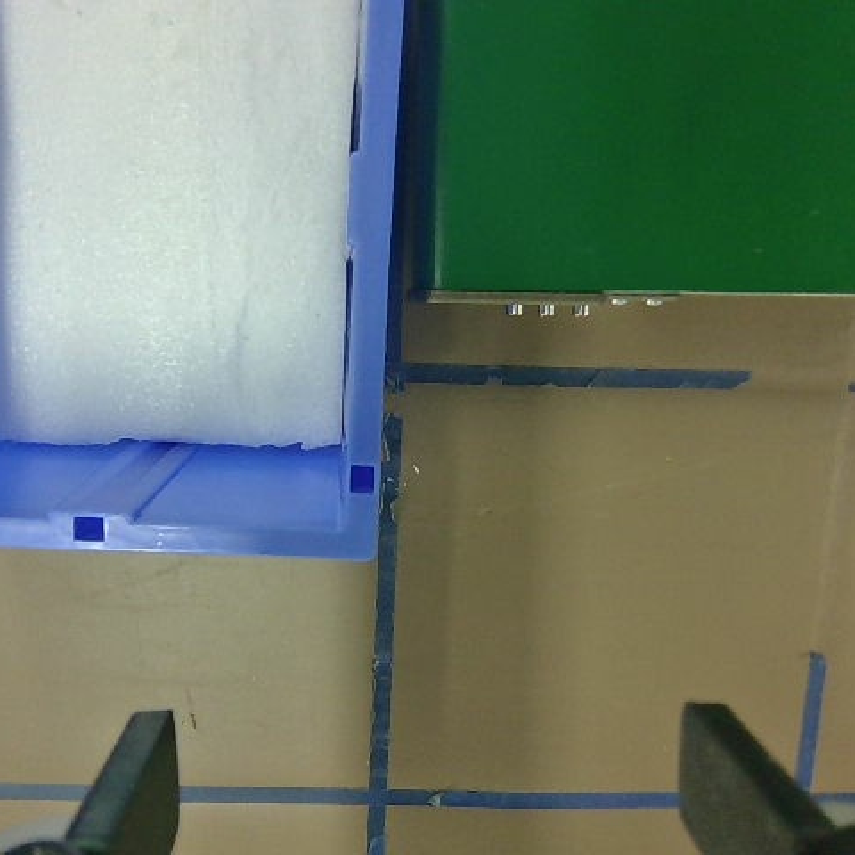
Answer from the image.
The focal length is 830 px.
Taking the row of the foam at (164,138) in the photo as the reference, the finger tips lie below it.
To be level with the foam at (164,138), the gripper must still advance 0.23 metres.
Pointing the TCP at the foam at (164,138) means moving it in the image up.
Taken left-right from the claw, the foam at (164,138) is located 0.10 metres left.
